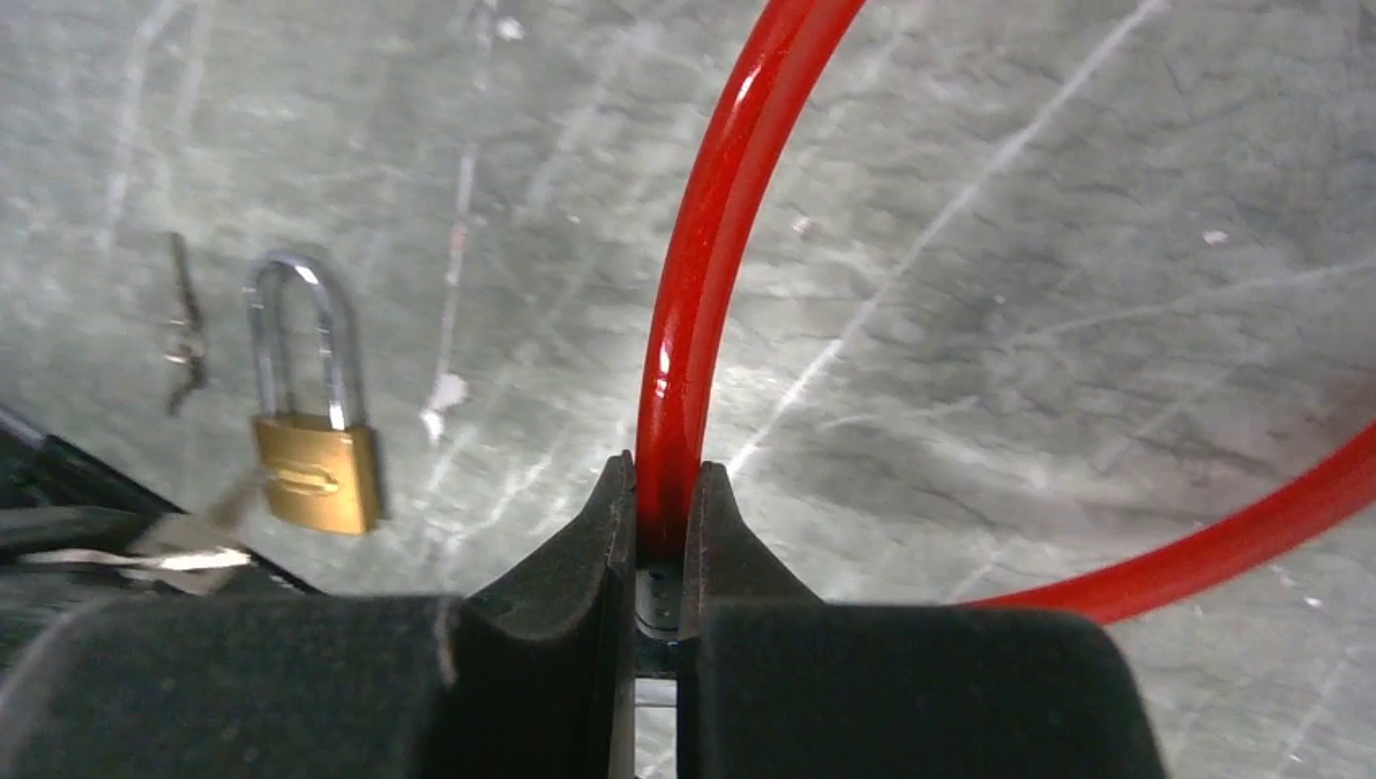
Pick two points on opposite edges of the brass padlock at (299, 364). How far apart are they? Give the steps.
Physical size ≈ 11.4 cm
Edges: (279, 251), (331, 532)
Size in the image = √((331 - 279)² + (532 - 251)²) = 286 px
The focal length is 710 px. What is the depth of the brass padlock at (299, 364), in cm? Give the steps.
Distance = focal length · physical size / size in the image = 710 · 11.4 / 286 = 28.3 cm
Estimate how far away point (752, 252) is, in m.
0.207
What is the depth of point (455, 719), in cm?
3.3
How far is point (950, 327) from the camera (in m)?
0.191
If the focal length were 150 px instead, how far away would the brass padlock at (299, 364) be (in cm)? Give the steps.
Distance = focal length · physical size / size in the image = 150 · 11.4 / 286 = 6.0 cm
